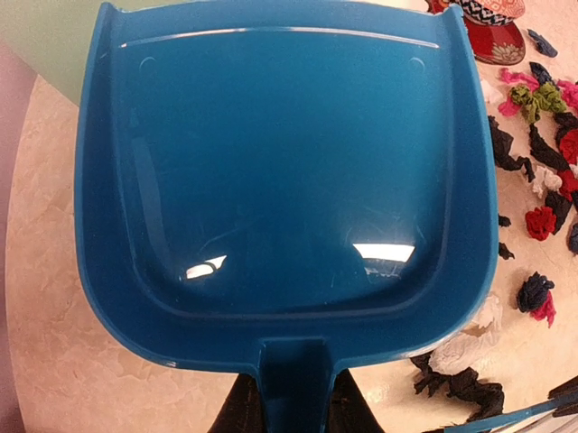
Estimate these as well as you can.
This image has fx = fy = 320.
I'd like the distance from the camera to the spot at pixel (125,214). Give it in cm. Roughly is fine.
Approximately 9 cm.
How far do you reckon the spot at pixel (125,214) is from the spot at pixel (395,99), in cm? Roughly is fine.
It comes to 9 cm.
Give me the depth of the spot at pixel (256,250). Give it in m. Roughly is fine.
It's 0.09 m away.
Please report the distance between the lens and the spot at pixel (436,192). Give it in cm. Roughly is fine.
The spot at pixel (436,192) sits about 9 cm away.
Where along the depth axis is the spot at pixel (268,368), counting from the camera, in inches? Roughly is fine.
Roughly 3 in.
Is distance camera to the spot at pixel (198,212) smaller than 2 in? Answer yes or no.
no
